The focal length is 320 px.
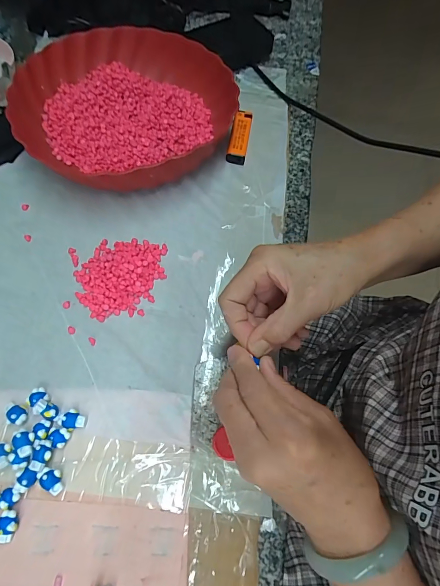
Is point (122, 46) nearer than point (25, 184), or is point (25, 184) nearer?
point (25, 184)

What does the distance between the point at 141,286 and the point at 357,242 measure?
0.198m

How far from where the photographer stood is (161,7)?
1.680 feet

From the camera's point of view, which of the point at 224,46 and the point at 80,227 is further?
the point at 224,46

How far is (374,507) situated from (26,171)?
18.27 inches

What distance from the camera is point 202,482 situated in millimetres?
248

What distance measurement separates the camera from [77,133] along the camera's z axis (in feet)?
1.310

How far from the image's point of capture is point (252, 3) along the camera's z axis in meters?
0.583

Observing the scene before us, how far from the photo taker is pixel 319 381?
0.378 metres

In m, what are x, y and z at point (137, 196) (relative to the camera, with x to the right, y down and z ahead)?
(-0.093, -0.106, 0.374)

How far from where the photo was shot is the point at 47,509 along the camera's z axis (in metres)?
0.230

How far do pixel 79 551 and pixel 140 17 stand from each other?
63.9cm

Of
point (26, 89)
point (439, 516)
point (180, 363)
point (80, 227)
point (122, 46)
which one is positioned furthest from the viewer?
point (122, 46)

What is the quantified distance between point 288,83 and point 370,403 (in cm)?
47.1

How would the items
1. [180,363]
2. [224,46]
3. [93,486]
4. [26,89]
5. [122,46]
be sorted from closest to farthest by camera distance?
[93,486] < [180,363] < [26,89] < [122,46] < [224,46]

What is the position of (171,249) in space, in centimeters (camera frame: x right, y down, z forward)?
(-5.2, -4.4, 34.9)

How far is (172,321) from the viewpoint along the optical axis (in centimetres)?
31.3

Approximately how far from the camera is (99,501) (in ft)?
0.771

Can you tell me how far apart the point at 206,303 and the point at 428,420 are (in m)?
0.204

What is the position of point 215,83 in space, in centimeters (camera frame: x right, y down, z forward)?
(-0.6, -25.0, 42.4)

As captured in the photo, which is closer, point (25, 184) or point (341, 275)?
point (341, 275)

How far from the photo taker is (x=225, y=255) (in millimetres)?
349

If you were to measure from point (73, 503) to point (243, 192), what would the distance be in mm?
351
